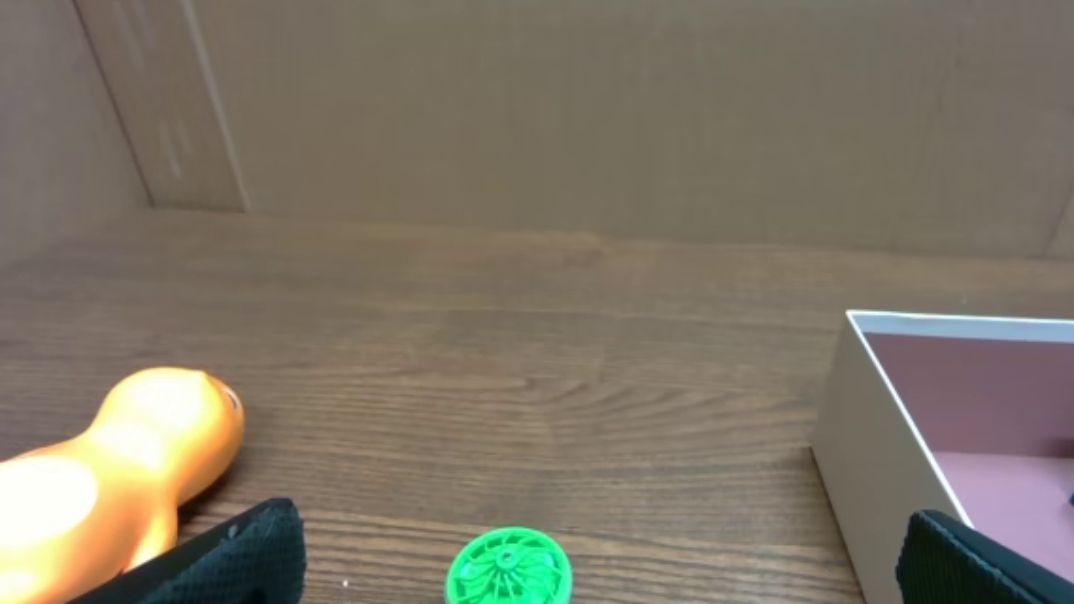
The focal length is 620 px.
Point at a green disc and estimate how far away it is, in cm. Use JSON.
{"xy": [510, 584], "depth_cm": 24.2}
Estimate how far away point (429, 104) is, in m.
0.558
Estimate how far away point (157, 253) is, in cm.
55.1
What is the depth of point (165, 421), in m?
0.277
